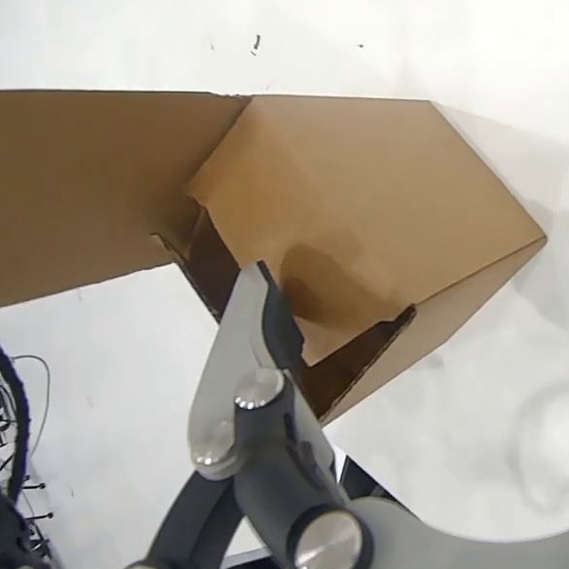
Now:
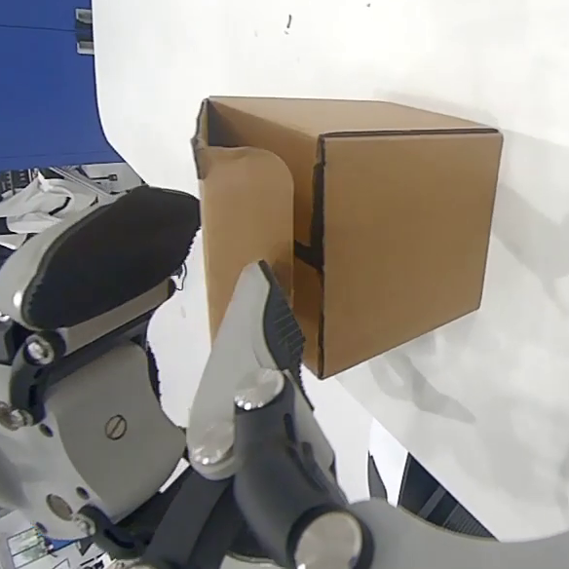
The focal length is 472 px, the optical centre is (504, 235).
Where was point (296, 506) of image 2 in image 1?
on the gripper
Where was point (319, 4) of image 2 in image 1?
[297, 31]
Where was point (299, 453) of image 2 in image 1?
on the gripper
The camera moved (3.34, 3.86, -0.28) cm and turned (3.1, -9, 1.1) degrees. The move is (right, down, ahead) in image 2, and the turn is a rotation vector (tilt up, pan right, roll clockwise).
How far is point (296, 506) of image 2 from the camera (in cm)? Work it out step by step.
In image 1: it moves with the camera, so can't triangulate
Depth by eye ≈ 6.0 cm
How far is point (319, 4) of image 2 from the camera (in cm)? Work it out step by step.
In image 1: (297, 31)
Lens distortion: too large to triangulate
Depth by eye ≈ 24.6 cm
